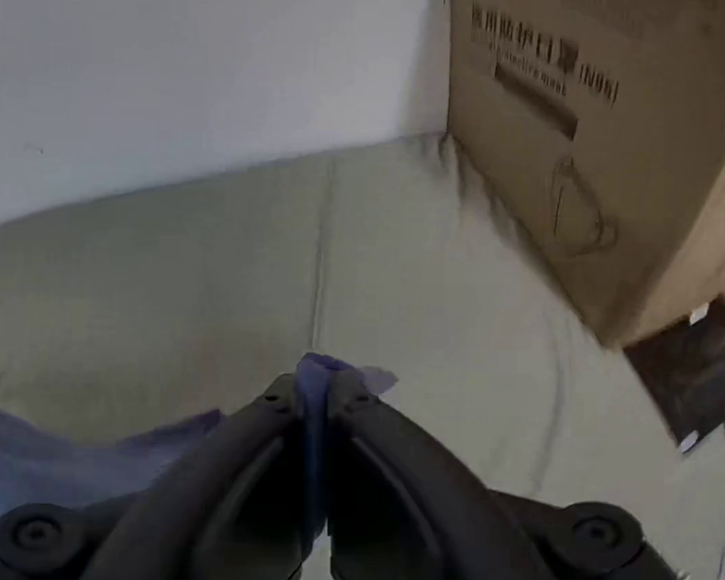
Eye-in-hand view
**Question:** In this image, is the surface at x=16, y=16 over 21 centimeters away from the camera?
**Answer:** yes

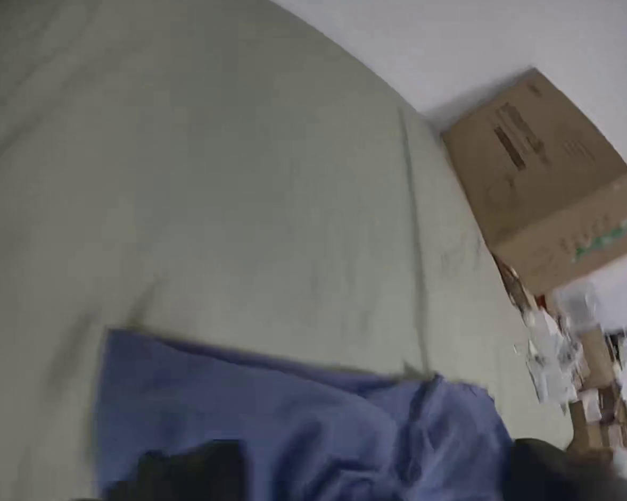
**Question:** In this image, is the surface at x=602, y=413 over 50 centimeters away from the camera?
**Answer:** yes

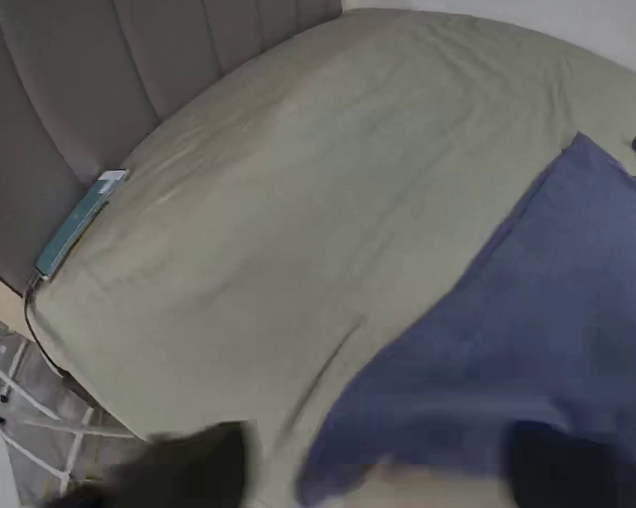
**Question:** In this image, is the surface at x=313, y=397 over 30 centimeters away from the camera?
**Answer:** no

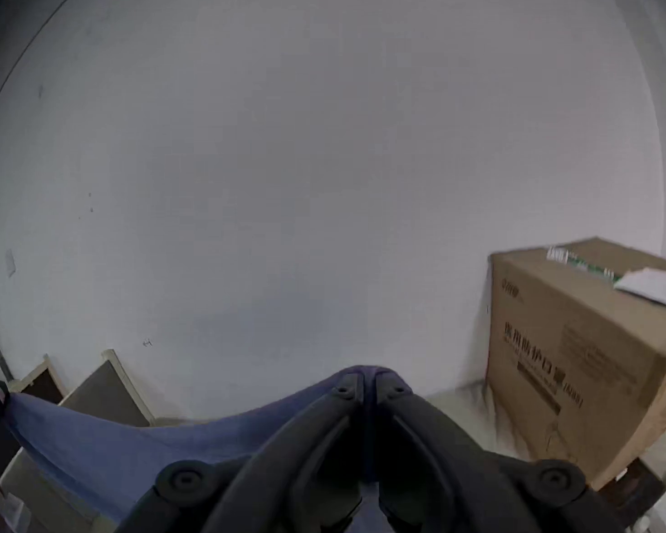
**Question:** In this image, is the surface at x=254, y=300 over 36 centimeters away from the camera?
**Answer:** yes

